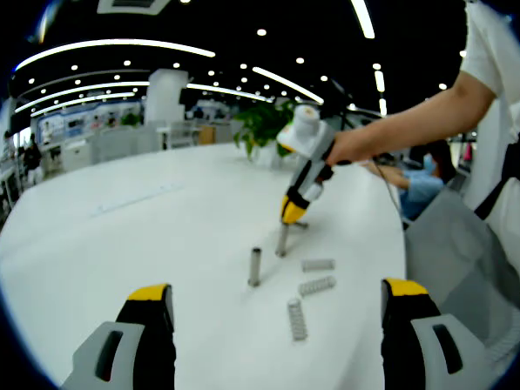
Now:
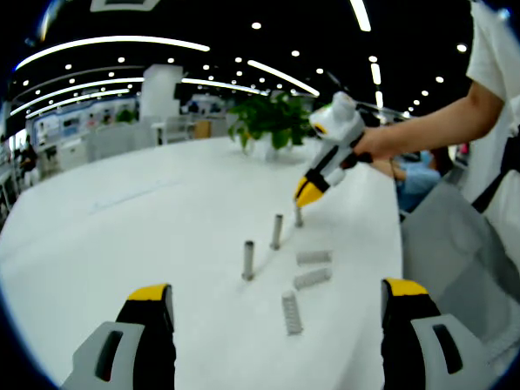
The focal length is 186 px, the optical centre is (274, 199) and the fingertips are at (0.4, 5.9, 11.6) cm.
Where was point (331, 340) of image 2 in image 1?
[335, 346]
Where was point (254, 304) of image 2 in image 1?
[259, 311]
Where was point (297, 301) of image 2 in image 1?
[302, 308]
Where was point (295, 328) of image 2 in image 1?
[300, 335]
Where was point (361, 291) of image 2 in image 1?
[363, 296]
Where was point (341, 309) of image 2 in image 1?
[345, 315]
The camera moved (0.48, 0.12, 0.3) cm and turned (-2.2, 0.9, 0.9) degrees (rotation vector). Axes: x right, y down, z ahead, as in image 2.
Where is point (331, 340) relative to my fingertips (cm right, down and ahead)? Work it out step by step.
Match in image 1: (335, 346)
Lens distortion: too large to triangulate
Depth ~ 14.8 cm
Right of the camera ~ 6.1 cm
Down from the camera ~ 15.1 cm
From the fingertips = (right, down, depth) - fingertips = (6.1, 15.1, 14.8) - (0.4, 5.9, 11.6) = (5.7, 9.2, 3.2) cm
Between the fingers? no
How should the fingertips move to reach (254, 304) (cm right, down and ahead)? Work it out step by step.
Match in image 1: (259, 311)
Lens distortion: too large to triangulate
Depth ~ 18.8 cm
Right of the camera ~ -2.2 cm
Down from the camera ~ 12.1 cm
From the fingertips = (right, down, depth) - fingertips = (-2.2, 12.1, 18.8) - (0.4, 5.9, 11.6) = (-2.6, 6.2, 7.2) cm
Between the fingers? no
